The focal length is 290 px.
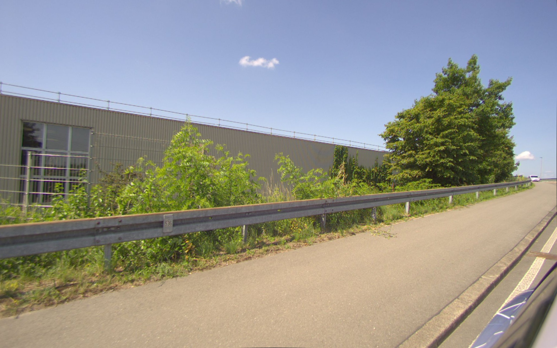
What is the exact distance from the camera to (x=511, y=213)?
31.3ft

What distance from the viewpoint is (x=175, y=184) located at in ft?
15.0

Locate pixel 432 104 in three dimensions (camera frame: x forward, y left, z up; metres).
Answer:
(18.87, -10.36, 4.20)

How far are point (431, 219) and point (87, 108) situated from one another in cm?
2351

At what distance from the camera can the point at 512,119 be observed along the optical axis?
23014 mm

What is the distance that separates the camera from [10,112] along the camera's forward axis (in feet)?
62.7

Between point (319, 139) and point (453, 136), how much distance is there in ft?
56.8

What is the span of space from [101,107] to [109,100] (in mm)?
749

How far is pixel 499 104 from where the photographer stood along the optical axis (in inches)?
866

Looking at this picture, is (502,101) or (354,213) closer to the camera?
(354,213)

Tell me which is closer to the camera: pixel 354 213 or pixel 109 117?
pixel 354 213

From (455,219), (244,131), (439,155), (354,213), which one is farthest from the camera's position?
(244,131)

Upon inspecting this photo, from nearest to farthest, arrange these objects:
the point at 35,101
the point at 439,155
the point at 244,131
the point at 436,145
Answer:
the point at 439,155 < the point at 436,145 < the point at 35,101 < the point at 244,131

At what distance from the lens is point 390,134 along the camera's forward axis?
20466 millimetres

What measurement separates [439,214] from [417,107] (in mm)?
12385

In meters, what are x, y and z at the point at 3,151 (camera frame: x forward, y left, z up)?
(18.95, 17.88, 1.23)

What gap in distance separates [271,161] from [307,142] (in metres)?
5.47

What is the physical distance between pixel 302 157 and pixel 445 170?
17.5 meters

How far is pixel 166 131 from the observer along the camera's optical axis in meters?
24.7

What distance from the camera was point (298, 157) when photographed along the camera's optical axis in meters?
32.9

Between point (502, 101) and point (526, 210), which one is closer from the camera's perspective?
point (526, 210)

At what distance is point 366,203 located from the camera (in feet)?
22.3

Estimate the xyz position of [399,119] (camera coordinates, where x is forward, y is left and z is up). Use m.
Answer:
(20.92, -9.07, 3.55)
